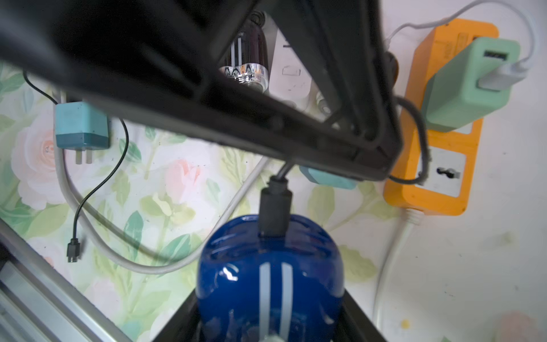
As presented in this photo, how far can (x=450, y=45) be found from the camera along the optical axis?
0.162m

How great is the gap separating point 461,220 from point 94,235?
371 mm

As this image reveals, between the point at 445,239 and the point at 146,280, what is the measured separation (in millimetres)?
296

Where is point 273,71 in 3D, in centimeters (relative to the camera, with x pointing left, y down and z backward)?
(-0.4, -9.5, -18.4)

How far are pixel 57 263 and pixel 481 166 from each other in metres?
0.449

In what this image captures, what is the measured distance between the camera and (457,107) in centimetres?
12.5

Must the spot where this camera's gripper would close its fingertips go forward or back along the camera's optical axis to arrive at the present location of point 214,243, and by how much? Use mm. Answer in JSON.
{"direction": "back", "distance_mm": 25}

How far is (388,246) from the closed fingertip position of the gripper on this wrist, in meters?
0.140

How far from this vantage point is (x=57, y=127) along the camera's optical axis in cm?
20.4

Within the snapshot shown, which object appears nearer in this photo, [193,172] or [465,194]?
[465,194]

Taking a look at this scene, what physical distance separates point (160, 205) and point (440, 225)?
278mm

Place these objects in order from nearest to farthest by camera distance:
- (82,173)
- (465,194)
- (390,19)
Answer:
(465,194)
(390,19)
(82,173)

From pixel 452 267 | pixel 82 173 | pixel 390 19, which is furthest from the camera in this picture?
pixel 82 173

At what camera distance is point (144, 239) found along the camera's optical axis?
20.7cm

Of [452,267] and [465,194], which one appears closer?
[465,194]

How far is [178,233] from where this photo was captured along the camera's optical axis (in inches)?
8.00

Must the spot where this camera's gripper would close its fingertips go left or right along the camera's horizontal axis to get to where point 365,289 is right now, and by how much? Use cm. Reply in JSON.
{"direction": "right", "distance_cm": 9.0}

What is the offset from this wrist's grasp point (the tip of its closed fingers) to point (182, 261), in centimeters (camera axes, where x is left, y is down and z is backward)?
(8.7, 2.6, -9.6)

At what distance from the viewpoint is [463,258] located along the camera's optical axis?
172 millimetres

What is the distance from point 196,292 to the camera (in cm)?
6.7

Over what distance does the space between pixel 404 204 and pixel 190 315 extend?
0.576ft

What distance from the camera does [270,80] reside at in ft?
0.602

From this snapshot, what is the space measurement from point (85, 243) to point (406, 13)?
416 mm

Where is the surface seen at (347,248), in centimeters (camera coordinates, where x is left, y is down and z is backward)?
(-7.5, 6.2, -18.3)

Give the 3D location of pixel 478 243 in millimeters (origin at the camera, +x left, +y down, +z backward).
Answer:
(-189, 54, -172)

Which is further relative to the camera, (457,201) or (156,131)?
(156,131)

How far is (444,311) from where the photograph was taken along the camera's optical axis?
170 mm
